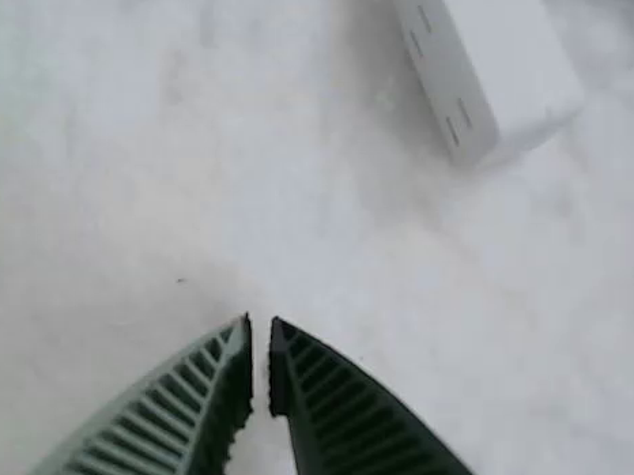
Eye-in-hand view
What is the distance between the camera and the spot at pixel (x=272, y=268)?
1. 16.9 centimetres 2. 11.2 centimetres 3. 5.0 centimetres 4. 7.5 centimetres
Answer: 1
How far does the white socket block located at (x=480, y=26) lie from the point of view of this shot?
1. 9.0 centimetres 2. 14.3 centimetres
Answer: 2
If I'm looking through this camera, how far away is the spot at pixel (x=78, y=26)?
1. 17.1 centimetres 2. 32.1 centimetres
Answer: 1
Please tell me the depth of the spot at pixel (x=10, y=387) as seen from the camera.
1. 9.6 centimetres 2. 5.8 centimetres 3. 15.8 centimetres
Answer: 3
